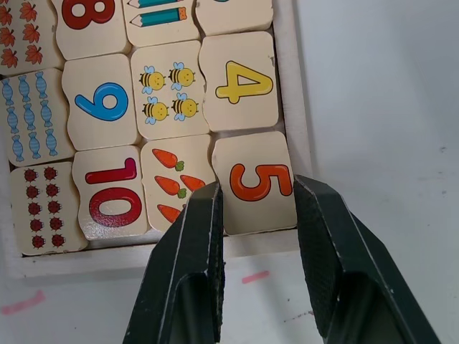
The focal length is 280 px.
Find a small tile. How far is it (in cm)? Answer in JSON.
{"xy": [251, 164], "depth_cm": 10.1}
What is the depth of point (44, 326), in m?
0.118
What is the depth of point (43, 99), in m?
0.110
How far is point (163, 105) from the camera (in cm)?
10.7
